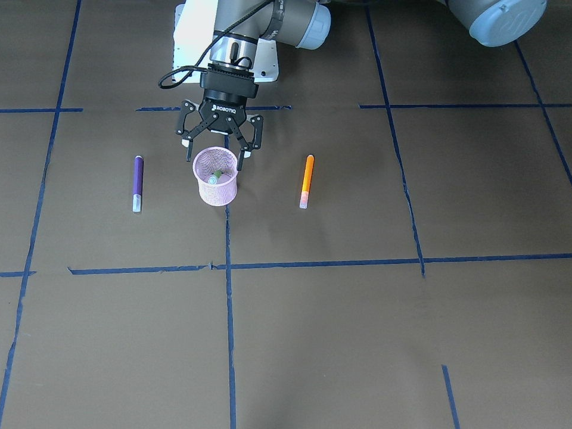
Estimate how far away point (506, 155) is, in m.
0.975
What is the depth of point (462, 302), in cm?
82.3
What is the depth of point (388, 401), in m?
0.746
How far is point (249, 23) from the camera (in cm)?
64.4
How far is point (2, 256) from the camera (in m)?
0.820
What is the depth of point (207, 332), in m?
0.780
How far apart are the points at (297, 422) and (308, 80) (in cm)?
78.2
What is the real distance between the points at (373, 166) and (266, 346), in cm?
47.6
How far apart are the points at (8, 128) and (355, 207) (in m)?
0.812
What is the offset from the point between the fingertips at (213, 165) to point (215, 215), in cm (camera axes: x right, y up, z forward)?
-1.1, -9.0, 13.7
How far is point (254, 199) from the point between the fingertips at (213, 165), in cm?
17.6
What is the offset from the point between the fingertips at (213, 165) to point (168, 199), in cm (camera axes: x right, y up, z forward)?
-11.2, -5.5, 14.4
